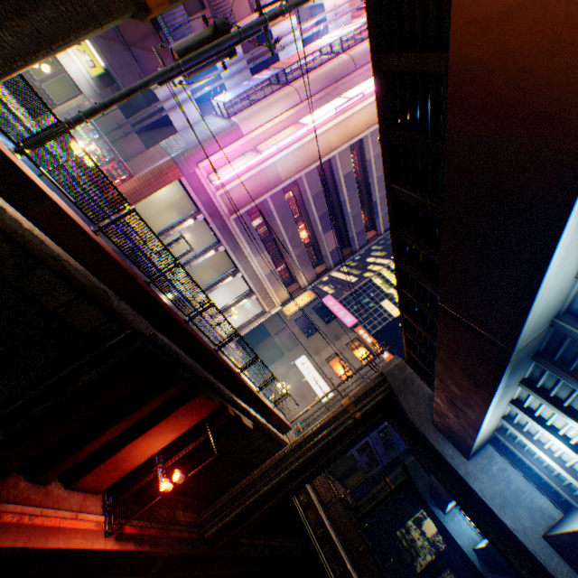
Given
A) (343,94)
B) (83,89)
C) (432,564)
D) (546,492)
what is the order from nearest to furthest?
(546,492)
(83,89)
(343,94)
(432,564)

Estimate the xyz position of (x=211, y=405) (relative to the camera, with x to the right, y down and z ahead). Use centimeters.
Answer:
(-333, 504, 1245)

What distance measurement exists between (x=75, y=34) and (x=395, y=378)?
61.9ft

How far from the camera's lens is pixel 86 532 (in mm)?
10484

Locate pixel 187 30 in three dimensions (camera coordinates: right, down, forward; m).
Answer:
(-5.03, -12.81, 14.31)

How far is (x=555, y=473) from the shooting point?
36.7ft

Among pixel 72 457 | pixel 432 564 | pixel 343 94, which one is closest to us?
pixel 72 457

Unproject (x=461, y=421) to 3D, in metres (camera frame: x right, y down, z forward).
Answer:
(7.13, 5.45, 11.91)

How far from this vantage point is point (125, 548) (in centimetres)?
1152

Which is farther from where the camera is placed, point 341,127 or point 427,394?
point 341,127

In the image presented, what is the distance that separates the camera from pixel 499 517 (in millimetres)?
12398

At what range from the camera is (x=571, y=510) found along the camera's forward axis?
1134 cm

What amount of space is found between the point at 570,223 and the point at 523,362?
542 cm

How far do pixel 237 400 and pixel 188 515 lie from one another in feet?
26.4

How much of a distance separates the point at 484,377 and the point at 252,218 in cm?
1900

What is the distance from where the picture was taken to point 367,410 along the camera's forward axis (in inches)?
692

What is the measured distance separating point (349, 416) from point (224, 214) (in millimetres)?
15602

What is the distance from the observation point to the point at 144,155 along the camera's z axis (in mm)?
19844

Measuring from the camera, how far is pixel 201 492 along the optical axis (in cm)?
1781

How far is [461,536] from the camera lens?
30.6m

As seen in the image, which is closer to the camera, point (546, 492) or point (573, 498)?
point (573, 498)

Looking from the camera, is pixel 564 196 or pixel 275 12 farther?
pixel 275 12

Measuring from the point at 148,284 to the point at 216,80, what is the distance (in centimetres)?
2048
